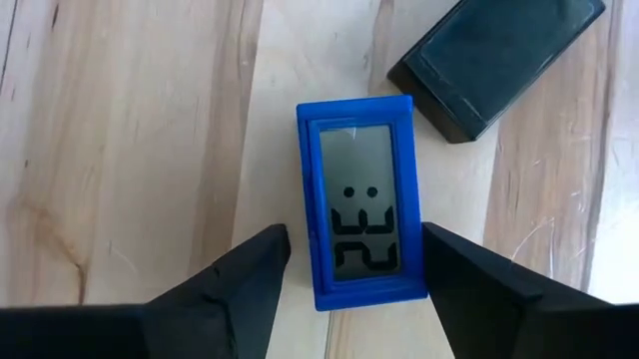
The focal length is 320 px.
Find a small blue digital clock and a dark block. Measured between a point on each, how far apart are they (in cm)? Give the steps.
Small blue digital clock: at (355, 131), depth ≈ 8.1 cm
Dark block: at (495, 41), depth ≈ 8.1 cm
Offset in the image plane ≈ 4.2 cm
Depth offset = 8.1 - 8.1 = 0.0 cm
Distance = √(offset in the image plane² + depth offset²) = √(4.2² + 0.0²) = 4.2 cm
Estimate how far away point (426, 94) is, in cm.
8.5
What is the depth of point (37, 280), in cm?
8.7
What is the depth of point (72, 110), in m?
0.085
